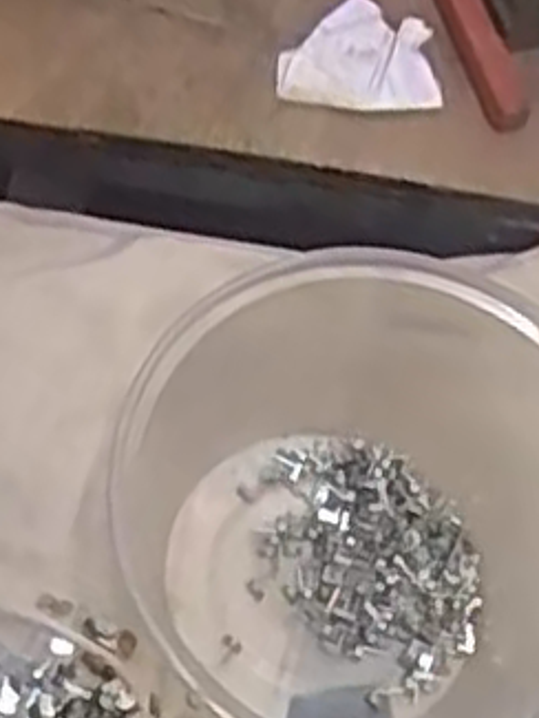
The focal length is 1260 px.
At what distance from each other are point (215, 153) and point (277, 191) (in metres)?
0.029

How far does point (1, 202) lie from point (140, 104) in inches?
2.41

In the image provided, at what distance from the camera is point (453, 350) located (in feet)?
1.386

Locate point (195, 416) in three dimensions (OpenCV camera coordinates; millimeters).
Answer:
(-24, 19, 411)

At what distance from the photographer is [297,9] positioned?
17.59 inches

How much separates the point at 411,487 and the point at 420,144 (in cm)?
11.4

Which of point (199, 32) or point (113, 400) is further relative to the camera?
point (199, 32)

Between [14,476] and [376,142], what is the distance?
16.4 centimetres

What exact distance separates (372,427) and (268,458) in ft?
0.127

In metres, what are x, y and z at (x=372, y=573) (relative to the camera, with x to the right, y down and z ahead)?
(0.032, 0.067, 0.401)

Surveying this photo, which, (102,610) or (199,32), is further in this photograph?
(199,32)

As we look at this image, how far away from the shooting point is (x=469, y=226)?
0.440 meters

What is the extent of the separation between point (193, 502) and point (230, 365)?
0.047 metres

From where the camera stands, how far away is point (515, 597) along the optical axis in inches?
15.44

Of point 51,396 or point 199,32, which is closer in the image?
point 51,396

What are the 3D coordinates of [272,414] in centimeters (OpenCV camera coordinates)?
(0.1, 1.8, 41.7)

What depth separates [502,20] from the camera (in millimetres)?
435

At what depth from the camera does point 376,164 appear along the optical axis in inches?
16.88

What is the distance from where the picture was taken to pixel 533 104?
0.435 m

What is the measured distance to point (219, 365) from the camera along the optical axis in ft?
1.369

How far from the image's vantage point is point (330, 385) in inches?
16.63
